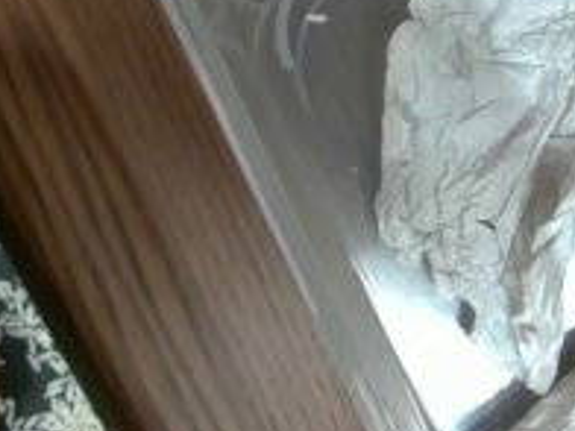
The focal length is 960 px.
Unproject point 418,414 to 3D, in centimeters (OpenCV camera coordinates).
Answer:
(4.3, 6.5, 30.7)

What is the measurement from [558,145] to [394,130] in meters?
0.049

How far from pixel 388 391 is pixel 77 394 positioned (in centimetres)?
9.9

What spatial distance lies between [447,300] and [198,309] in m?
0.079

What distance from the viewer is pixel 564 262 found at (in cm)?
27.6

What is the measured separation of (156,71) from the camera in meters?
0.296

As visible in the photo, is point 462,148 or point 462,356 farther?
point 462,356

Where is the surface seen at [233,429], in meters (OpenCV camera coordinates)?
(-0.017, 0.069, 0.309)

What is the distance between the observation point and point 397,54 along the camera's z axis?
279 mm

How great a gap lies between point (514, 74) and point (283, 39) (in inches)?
2.77

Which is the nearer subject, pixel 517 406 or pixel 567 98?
pixel 567 98

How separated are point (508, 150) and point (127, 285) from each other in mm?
125

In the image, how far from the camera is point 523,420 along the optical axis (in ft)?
0.946

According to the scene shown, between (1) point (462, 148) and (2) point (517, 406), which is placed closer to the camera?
(1) point (462, 148)

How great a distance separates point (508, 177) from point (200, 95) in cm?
9.7

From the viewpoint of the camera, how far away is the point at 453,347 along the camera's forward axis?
0.997 ft

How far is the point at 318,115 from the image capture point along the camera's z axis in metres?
0.296

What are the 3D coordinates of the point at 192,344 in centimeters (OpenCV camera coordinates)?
(-3.0, 4.1, 30.5)

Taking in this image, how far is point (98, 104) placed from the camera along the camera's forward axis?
0.975 feet

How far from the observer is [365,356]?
30.5 centimetres

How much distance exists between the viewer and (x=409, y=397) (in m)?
0.306
